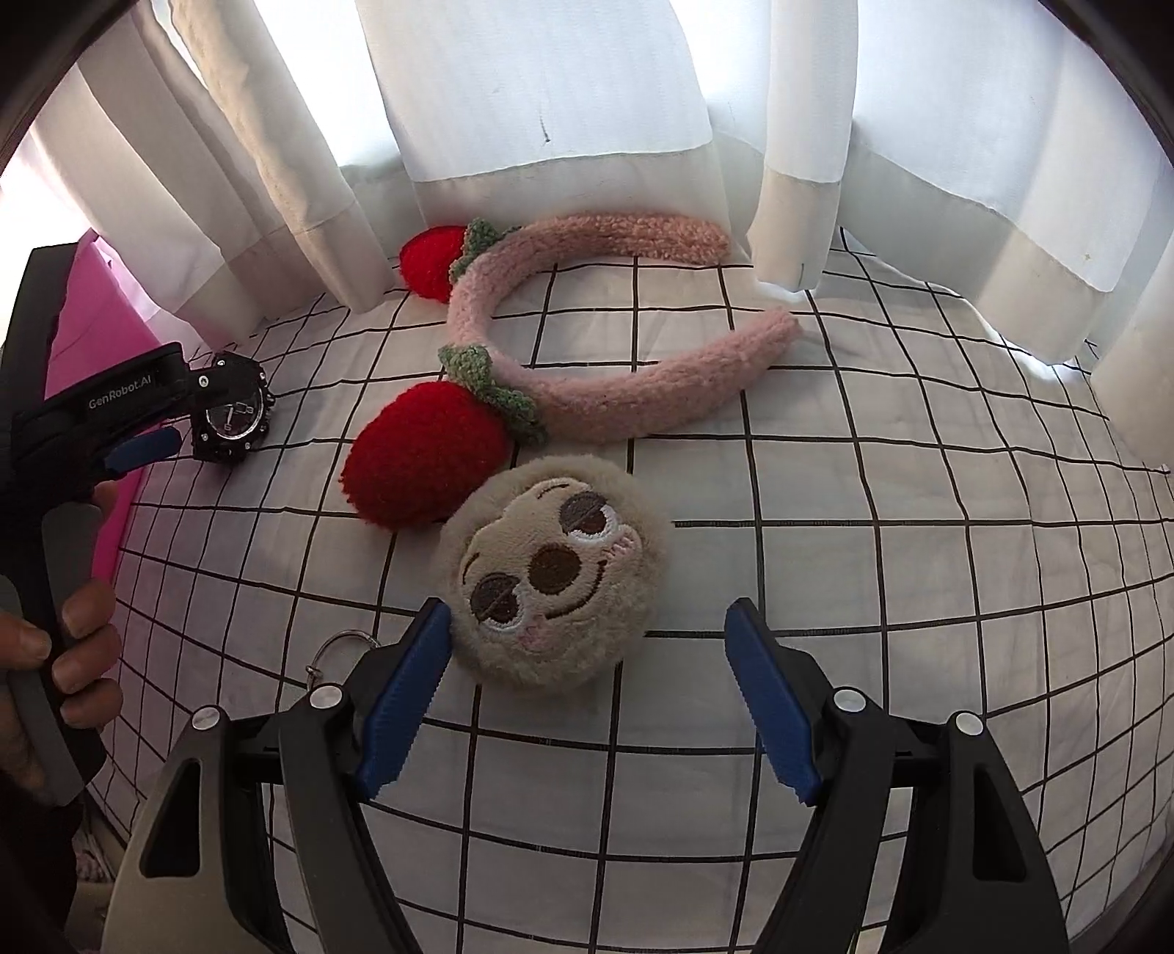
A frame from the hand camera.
quick one: x, y, z of the pink fuzzy headband from the camera in meters? axes x right, y down, z forward.
(0.005, -0.043, 0.159)
Give the position of the plush sloth-face keychain in the camera frame (x right, y down, z forward), in meters.
(-0.010, 0.019, 0.116)
